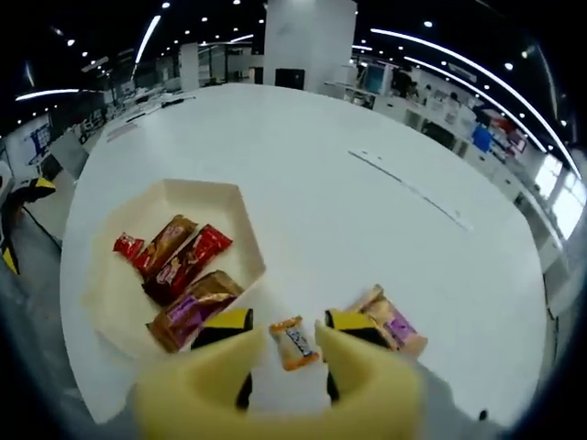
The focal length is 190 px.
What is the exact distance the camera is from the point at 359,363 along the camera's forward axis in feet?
0.18

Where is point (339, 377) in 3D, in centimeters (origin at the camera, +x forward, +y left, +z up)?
(6.2, -2.2, -6.5)

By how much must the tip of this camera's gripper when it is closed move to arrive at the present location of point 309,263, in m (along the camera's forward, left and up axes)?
(0.056, -0.008, 0.019)

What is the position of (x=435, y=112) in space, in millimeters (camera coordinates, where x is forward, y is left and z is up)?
(1312, -1524, 1190)

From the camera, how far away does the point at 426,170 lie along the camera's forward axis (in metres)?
0.37

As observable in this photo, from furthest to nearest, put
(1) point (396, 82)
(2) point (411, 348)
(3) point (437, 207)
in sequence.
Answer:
(1) point (396, 82)
(3) point (437, 207)
(2) point (411, 348)

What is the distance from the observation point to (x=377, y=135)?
48.0 centimetres

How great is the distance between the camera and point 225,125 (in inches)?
17.63

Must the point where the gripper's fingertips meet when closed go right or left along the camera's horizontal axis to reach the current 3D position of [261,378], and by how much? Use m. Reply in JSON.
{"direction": "left", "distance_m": 0.032}

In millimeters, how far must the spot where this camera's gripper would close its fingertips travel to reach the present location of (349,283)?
63

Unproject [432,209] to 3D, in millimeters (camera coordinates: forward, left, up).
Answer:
(263, -244, 28)

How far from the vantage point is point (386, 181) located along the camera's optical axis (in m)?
0.30

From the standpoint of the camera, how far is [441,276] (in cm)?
17.5

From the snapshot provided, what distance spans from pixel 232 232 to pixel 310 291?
98 millimetres

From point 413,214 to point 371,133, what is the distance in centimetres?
35.1

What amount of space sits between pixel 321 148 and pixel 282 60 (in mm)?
2961

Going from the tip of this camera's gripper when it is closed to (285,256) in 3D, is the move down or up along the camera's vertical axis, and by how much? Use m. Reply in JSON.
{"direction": "up", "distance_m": 0.026}

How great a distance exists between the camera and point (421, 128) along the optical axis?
2.18 meters

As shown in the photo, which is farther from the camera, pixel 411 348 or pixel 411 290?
pixel 411 290

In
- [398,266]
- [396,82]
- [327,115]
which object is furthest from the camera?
[396,82]

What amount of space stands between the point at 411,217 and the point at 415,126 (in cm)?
269.4

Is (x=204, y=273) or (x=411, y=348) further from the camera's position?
(x=204, y=273)

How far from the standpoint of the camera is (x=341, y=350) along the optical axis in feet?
0.22

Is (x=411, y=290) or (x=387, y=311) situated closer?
(x=387, y=311)

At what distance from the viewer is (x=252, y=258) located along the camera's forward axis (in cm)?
15.9

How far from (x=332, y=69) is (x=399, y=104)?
54.43 inches

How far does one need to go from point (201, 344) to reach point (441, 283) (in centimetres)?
24.2
